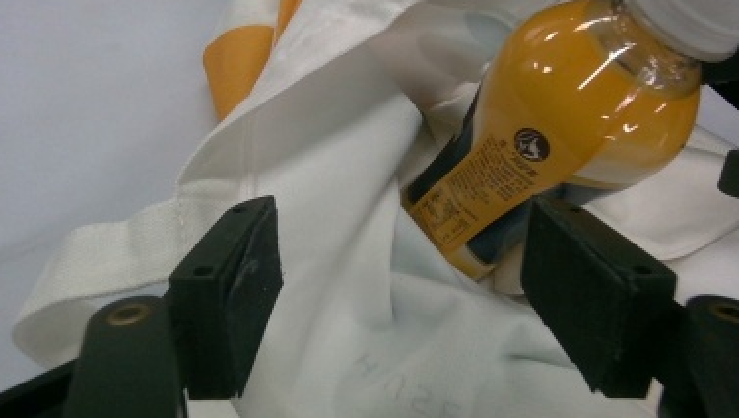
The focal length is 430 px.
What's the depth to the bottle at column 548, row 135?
Approximately 11.7 cm
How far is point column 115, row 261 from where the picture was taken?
Approximately 12.0 cm
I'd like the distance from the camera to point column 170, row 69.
Approximately 23.1 cm
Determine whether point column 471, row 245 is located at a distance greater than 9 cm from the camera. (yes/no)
Yes
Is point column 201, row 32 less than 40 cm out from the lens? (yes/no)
Yes
